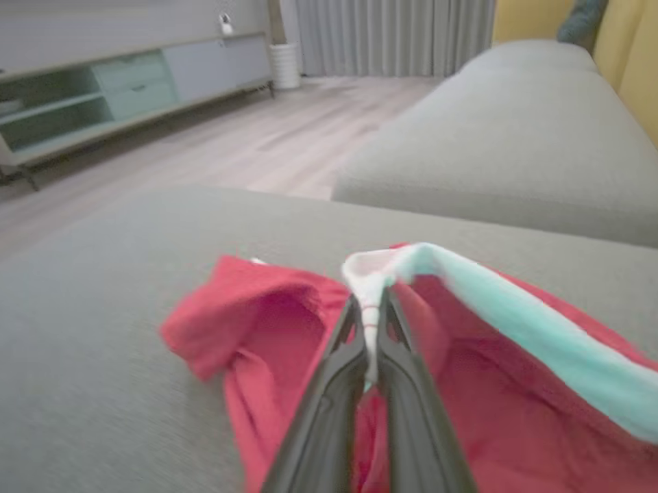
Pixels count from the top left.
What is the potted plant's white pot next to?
The white pot is next to the low cabinet, near the curtain.
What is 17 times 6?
102
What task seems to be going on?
The gripper seems to be handling or folding a piece of fabric.
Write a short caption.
A gripper pinches red and pale aqua cloth on a grey cushioned surface in a living room.
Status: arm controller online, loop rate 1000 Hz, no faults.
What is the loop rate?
The loop rate is 1000 Hz.
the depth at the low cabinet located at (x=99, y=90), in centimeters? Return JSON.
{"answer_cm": 198.5}
